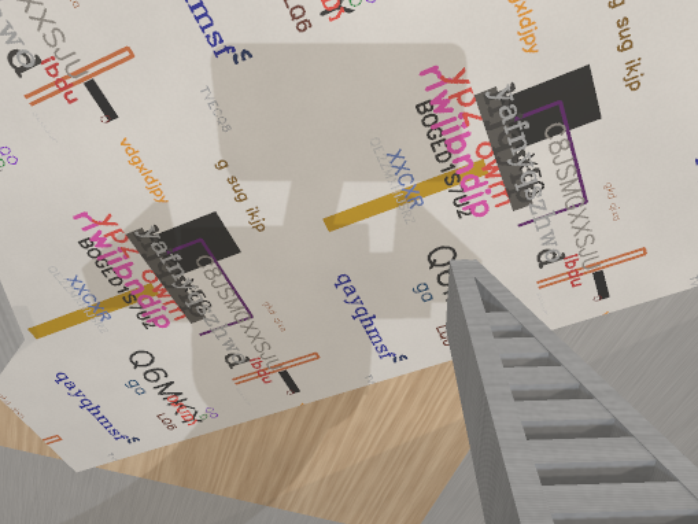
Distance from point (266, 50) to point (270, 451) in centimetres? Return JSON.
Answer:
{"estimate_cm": 16.4}
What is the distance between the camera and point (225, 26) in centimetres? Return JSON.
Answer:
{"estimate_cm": 15.7}
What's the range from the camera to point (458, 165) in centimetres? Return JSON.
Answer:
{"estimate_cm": 17.5}
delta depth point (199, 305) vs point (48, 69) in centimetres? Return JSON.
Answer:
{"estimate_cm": 4.3}
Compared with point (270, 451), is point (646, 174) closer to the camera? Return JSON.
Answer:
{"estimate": true}
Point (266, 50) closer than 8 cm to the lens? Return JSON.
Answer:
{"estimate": false}
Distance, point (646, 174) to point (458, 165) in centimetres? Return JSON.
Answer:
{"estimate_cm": 5.7}
